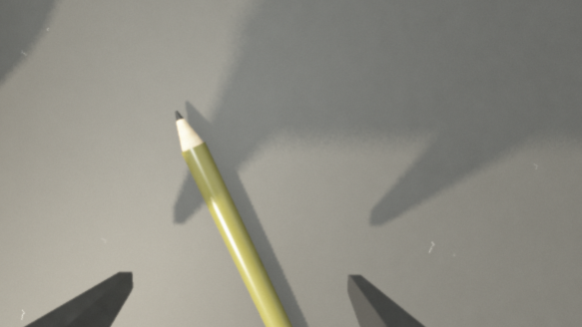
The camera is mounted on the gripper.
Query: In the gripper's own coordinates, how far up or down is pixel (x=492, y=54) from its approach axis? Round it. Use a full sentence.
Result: The TCP, moving up or down in the tool frame to center on pixel (x=492, y=54), needs to go 7 centimetres up.
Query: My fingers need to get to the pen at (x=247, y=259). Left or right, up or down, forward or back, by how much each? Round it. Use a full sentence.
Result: Relative to the gripper's fingertips, the pen at (x=247, y=259) is positioned 0 centimetres to the right, 0 centimetres up and 1 centimetre forward.
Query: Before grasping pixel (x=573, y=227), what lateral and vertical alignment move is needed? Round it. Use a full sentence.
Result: The planar move that aligns the end effector with pixel (x=573, y=227) is 12 centimetres to the right and 1 centimetre up.
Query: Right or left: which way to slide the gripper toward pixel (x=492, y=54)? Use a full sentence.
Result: Pixel (x=492, y=54) lies to the gripper's right.
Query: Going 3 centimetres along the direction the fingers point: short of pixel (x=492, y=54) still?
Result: No
